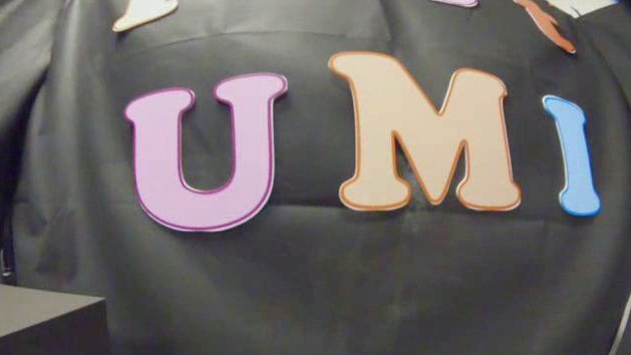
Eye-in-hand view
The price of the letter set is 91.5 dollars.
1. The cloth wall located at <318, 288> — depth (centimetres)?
37.5 centimetres
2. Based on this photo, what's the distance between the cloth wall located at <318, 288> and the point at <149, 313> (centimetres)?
23.5 centimetres
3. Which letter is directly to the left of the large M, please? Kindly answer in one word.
U
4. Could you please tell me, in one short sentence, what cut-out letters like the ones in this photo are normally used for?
They are normally used to spell out words on a display or decoration.
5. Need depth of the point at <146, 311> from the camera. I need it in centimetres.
36.1 centimetres
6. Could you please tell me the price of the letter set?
The letter set costs 91.5 dollars.
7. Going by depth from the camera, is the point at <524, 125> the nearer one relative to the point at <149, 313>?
No
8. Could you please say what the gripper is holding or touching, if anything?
Nothing that can be seen
